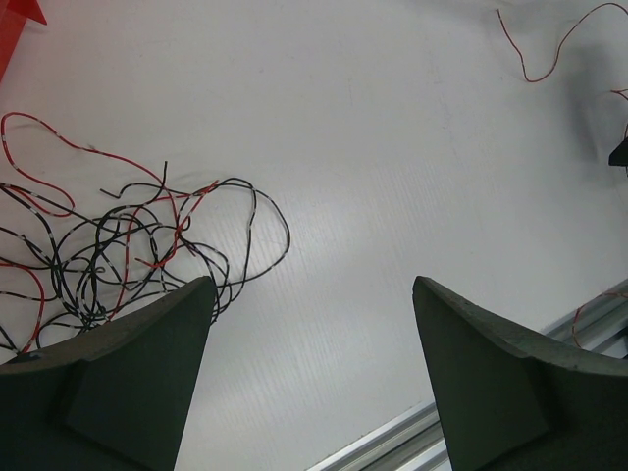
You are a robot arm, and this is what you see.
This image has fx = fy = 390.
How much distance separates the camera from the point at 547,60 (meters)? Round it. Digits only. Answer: 0.41
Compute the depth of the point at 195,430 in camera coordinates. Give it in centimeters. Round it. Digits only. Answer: 26
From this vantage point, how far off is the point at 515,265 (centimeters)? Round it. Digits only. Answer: 38
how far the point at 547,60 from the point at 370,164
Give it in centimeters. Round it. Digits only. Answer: 26
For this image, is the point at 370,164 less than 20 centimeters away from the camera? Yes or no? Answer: No.
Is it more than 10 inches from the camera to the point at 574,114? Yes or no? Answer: Yes.
